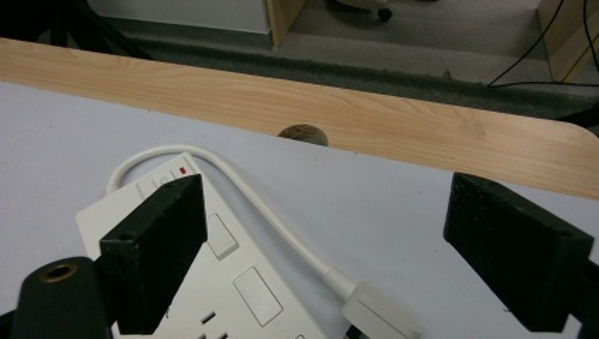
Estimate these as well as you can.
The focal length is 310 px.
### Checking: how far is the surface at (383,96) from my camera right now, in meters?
0.32 meters

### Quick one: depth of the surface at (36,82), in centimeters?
38 centimeters

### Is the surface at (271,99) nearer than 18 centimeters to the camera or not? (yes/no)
No

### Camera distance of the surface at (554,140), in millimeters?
266 millimeters

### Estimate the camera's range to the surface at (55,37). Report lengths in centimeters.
122 centimeters

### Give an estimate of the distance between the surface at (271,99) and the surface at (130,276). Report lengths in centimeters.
28 centimeters

